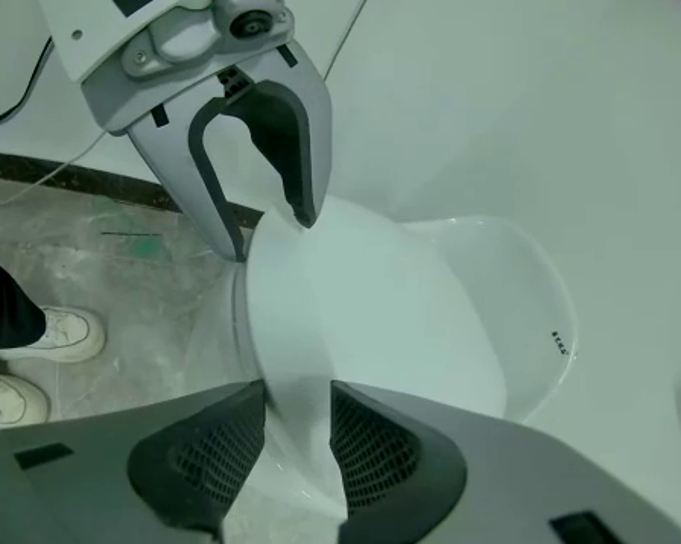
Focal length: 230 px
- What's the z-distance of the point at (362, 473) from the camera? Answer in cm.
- 7.6 cm
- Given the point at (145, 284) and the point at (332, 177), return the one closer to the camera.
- The point at (145, 284)
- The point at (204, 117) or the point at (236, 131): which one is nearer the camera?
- The point at (204, 117)
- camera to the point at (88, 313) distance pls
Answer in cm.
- 30.6 cm
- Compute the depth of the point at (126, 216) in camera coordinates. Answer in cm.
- 44.9 cm
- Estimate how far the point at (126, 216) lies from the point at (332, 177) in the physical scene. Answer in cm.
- 63.0 cm
